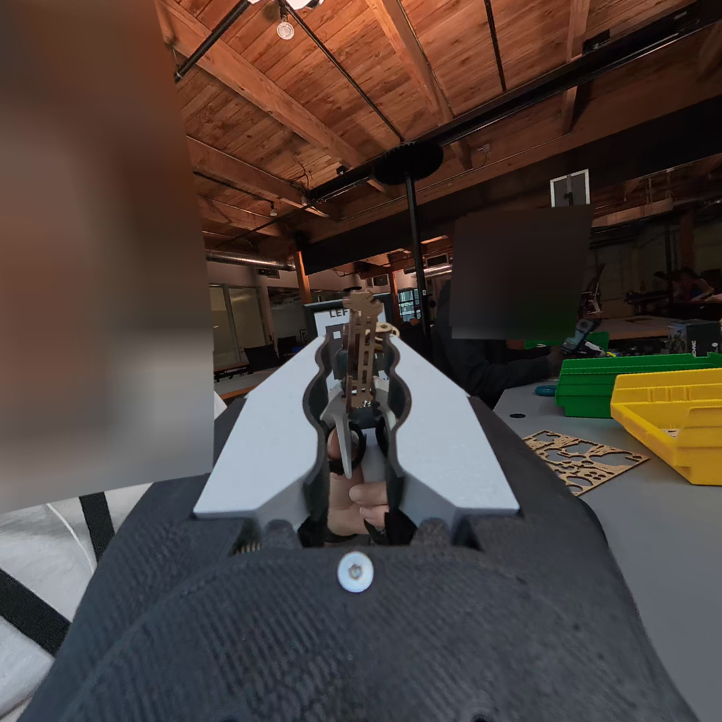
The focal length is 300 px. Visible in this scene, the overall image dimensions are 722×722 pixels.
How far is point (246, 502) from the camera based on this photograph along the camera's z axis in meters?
0.065

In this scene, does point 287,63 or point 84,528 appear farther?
point 287,63

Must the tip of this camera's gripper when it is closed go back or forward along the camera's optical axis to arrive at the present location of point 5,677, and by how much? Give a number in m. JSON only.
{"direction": "forward", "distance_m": 0.027}

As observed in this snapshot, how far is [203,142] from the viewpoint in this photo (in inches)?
138.92

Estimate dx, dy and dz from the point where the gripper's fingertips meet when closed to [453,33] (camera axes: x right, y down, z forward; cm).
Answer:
(81.8, -287.5, 251.6)

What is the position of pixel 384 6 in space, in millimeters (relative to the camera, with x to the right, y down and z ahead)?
(167, -2470, 2114)

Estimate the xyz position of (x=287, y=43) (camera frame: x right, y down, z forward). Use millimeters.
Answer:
(-619, -2661, 2538)

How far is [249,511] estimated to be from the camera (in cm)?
6.3

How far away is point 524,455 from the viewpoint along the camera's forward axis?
0.075 m

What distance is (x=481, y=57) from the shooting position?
9.698 ft

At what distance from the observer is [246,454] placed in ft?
0.248

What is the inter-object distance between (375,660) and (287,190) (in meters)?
5.265

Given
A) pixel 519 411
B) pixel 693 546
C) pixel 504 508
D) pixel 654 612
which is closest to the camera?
pixel 504 508

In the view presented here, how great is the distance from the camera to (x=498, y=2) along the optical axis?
8.072ft

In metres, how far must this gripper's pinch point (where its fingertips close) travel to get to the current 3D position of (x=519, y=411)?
0.750

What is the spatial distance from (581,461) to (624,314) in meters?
6.056

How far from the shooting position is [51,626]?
0.640ft

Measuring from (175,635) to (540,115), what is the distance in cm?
552.9

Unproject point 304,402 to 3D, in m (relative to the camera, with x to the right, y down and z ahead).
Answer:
(-0.018, 0.013, 0.095)

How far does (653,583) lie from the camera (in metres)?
0.256

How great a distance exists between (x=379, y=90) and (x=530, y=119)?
7.160 ft

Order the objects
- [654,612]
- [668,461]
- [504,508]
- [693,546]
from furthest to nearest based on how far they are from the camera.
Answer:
[668,461]
[693,546]
[654,612]
[504,508]

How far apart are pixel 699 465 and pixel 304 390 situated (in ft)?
1.686

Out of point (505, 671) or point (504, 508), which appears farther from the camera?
point (504, 508)

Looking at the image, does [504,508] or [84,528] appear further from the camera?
[84,528]

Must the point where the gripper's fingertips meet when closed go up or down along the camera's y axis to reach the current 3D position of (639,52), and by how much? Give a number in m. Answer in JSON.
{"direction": "up", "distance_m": 2.675}

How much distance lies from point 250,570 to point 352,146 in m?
4.867
